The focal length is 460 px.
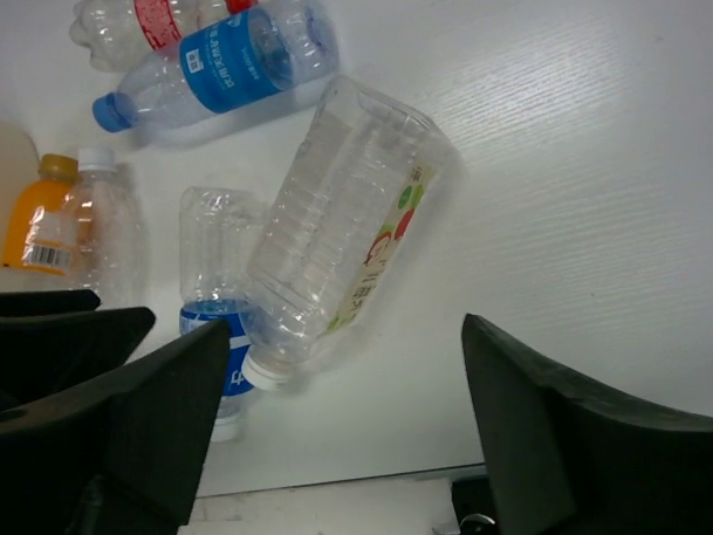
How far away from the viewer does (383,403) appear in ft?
1.236

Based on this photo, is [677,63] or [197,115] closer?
[677,63]

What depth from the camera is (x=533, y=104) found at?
0.327 m

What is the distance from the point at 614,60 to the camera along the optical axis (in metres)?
0.308

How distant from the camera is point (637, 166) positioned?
306 millimetres

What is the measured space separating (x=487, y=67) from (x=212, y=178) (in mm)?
253

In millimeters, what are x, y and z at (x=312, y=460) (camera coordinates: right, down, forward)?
(-39, 168, 402)

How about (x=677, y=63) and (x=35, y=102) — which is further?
(x=35, y=102)

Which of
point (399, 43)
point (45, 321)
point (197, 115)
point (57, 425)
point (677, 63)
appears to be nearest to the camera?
point (57, 425)

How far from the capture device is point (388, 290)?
1.216 ft

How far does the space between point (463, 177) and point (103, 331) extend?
258 millimetres

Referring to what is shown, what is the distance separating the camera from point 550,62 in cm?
32.1

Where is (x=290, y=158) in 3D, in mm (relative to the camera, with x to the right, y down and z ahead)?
(-56, -93, 396)

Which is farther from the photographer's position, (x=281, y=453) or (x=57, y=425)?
(x=281, y=453)

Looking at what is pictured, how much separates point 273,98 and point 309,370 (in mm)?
236

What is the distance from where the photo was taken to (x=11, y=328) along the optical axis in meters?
0.205

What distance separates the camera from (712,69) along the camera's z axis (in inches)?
11.39

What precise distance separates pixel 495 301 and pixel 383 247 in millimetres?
97

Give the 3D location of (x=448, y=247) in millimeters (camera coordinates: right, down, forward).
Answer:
(70, -15, 352)

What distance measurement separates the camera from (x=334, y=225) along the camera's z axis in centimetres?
30.3

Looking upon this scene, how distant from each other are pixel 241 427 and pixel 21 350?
0.798 ft

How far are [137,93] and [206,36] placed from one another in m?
0.103

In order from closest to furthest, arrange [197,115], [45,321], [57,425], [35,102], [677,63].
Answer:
[57,425] < [45,321] < [677,63] < [197,115] < [35,102]
